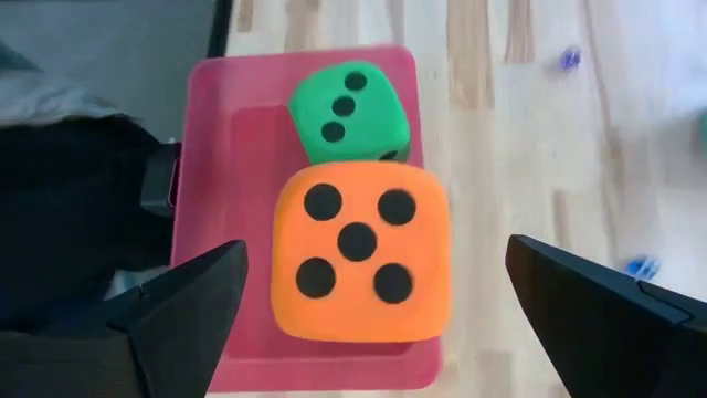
> I'm trying to figure out the layout here. Is the pink tray at (236,132) on the left or the right of the orange die at (359,251) in the photo?
left
> Judging by depth from the camera, is the pink tray at (236,132) farther or closer than the orange die at (359,251)?
farther
> Direction in the image for moving the orange die at (359,251) to the pink tray at (236,132)? Answer up or down.
up
